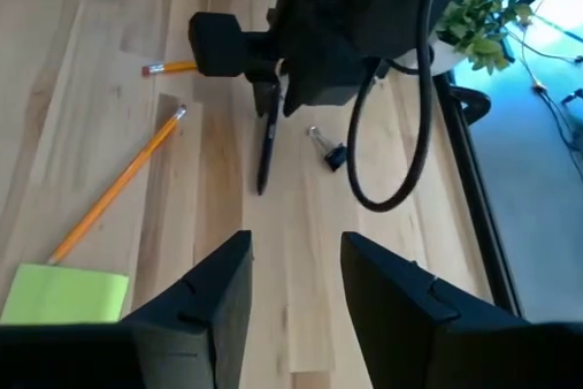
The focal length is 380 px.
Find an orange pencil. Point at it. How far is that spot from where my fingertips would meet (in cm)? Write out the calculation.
Where the fingertips would meet: pixel (303, 246), depth ≈ 10.9 cm
Orange pencil: pixel (102, 204), depth ≈ 29.8 cm
Forward = object depth − fingertip depth = 29.8 − 10.9 = 18.9 cm
Right of the fingertips ≈ -14.2 cm
Down from the fingertips ≈ -0.1 cm
Distance = √(forward² + right² + down²) = √(18.9² + (-14.2)² + (-0.1)²) = 23.6 cm
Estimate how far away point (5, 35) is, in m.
0.324
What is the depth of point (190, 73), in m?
0.393
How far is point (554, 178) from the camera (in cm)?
243.0
